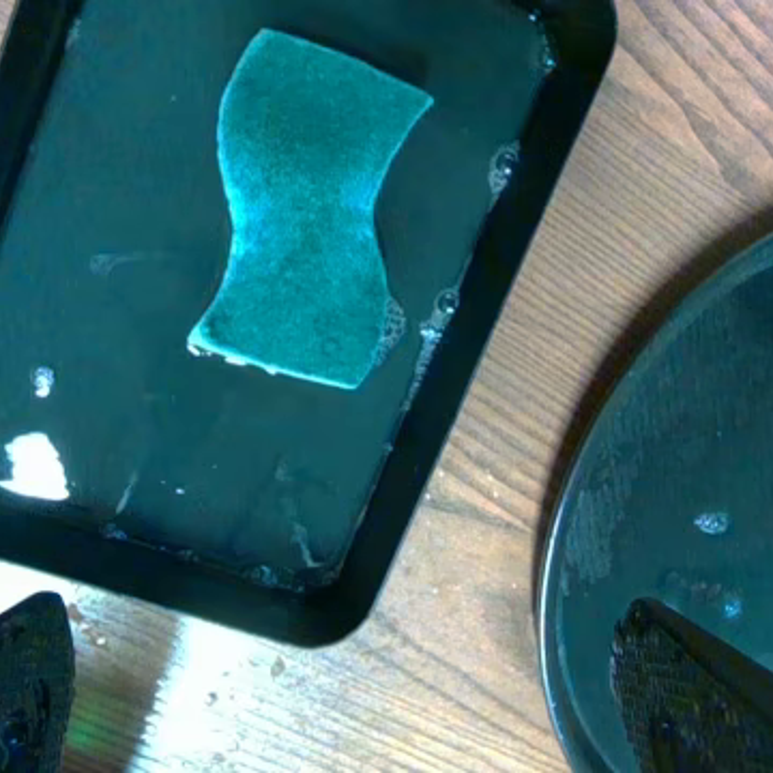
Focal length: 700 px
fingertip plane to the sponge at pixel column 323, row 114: 19 centimeters
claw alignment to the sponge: left 1 centimeter; up 5 centimeters
